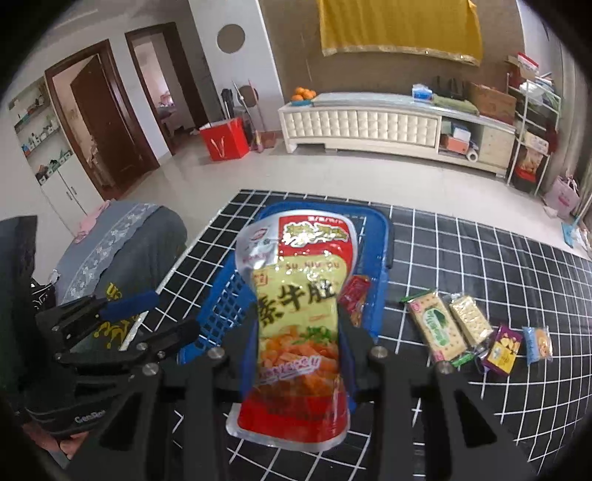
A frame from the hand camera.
nearer item, the spot at pixel 234,185 vs the spot at pixel 228,387: The spot at pixel 228,387
the spot at pixel 176,84 distance from the spot at pixel 154,113: 93 cm
range to the spot at pixel 301,183: 137 cm
further back: the spot at pixel 480,243 or the spot at pixel 169,177: The spot at pixel 169,177
measured depth of the spot at pixel 154,113: 204 cm
the spot at pixel 176,84 camera range: 242 cm
